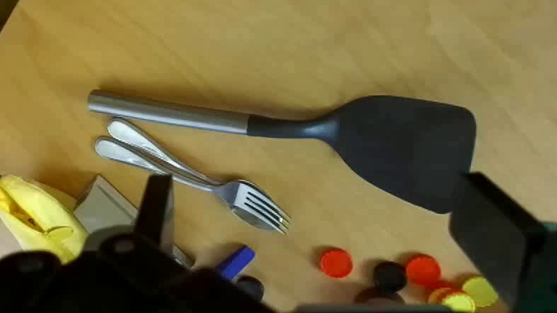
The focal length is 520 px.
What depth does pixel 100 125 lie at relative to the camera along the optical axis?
0.49 metres

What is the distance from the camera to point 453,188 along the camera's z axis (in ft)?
1.38

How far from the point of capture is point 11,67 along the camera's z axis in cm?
47.9

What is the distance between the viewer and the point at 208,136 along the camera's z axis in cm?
48.1

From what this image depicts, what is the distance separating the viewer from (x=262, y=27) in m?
0.43

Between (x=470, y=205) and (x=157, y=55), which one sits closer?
(x=470, y=205)

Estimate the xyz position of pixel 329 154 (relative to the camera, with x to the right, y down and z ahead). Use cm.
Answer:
(4.4, -0.2, 47.1)

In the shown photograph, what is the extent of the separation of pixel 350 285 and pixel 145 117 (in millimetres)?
257

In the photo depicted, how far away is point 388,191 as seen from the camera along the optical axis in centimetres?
44.7

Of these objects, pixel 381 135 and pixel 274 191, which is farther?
pixel 274 191

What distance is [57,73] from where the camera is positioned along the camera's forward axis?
1.560 ft

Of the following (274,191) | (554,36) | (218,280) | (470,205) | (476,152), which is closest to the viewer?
(218,280)

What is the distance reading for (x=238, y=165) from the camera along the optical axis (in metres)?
0.49

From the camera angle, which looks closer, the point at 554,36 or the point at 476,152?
the point at 554,36

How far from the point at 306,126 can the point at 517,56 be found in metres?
0.17

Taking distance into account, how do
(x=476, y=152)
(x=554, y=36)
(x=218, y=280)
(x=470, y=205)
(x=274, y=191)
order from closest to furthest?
(x=218, y=280) < (x=470, y=205) < (x=554, y=36) < (x=476, y=152) < (x=274, y=191)

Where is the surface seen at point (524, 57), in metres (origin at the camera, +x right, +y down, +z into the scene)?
(0.184, -0.076, 0.415)

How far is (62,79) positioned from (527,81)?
401mm

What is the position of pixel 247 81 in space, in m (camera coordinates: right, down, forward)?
(-0.028, -0.065, 0.453)

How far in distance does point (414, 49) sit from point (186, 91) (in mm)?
196

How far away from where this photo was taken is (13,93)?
491mm

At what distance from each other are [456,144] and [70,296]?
354 mm

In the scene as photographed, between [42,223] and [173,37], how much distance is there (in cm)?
22.8
